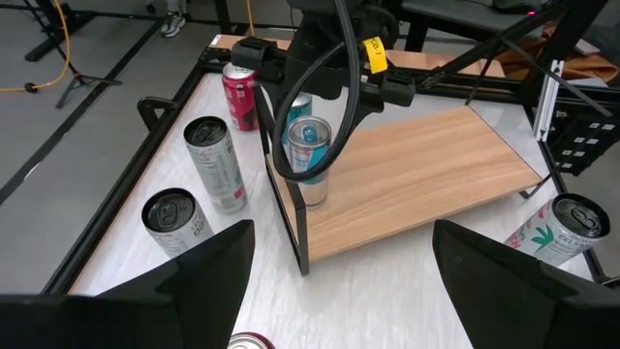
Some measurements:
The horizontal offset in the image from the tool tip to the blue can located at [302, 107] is 24 millimetres left.
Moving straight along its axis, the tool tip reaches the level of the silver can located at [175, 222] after 184 millimetres.
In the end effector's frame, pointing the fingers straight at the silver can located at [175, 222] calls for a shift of 149 millimetres left and 95 millimetres down.
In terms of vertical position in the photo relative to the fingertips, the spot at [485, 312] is further down.
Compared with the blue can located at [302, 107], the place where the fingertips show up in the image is lower.
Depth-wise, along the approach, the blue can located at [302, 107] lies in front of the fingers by 306 millimetres.
